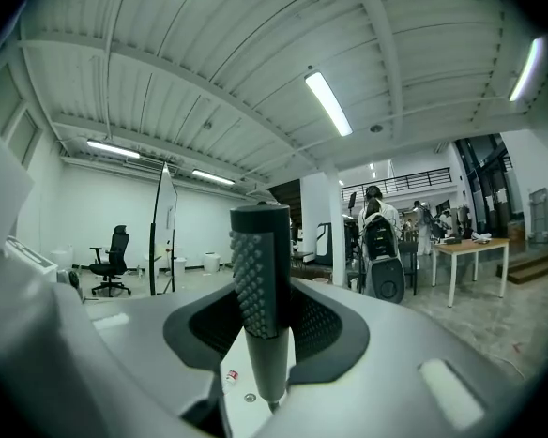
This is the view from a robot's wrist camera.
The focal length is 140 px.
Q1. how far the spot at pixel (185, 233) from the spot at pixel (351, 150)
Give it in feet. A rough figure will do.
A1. approximately 16 ft

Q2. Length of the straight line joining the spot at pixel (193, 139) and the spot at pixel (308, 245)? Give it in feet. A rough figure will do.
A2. approximately 12 ft

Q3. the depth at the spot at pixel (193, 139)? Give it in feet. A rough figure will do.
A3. approximately 8 ft

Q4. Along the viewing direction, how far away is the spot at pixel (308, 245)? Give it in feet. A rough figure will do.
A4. approximately 12 ft

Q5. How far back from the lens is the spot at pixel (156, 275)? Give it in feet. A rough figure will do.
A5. approximately 9 ft

